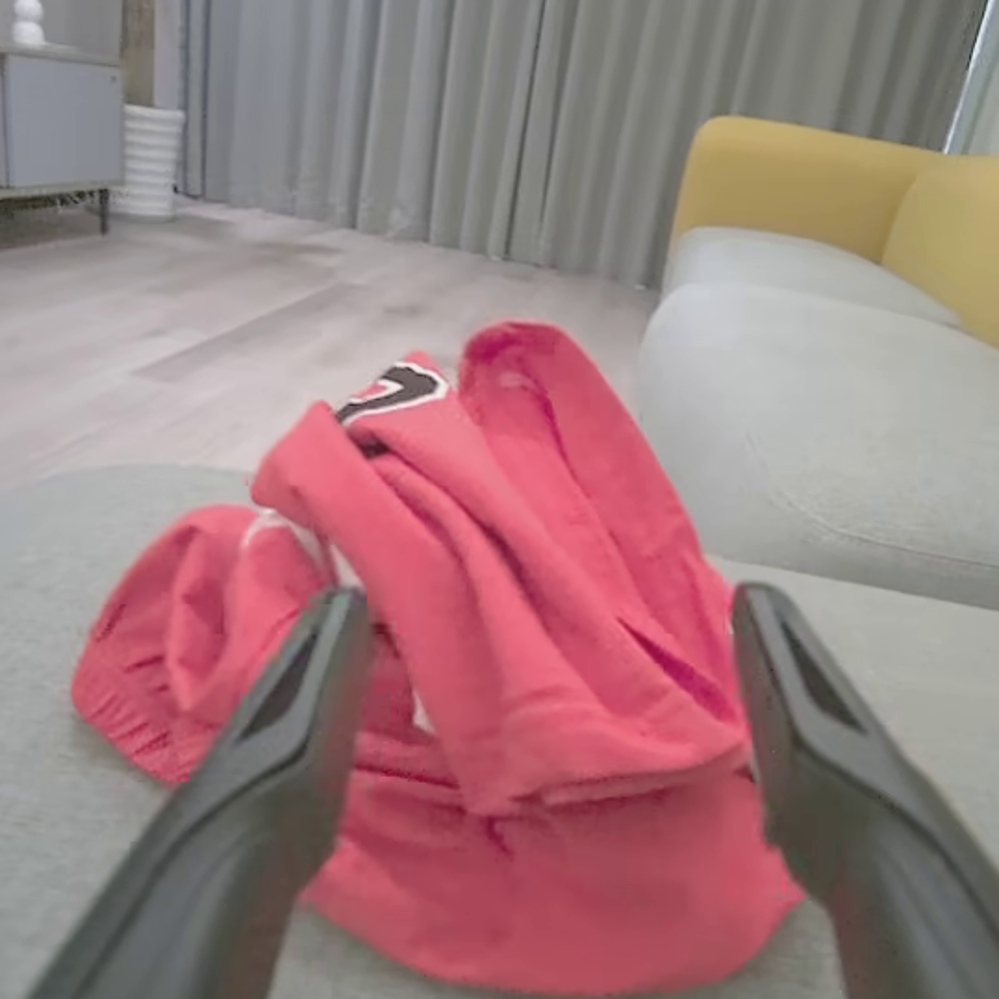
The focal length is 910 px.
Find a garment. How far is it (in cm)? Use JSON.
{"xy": [492, 649], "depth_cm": 20.4}
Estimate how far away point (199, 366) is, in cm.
176.3
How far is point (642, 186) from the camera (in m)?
3.517
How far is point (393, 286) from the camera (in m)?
2.792
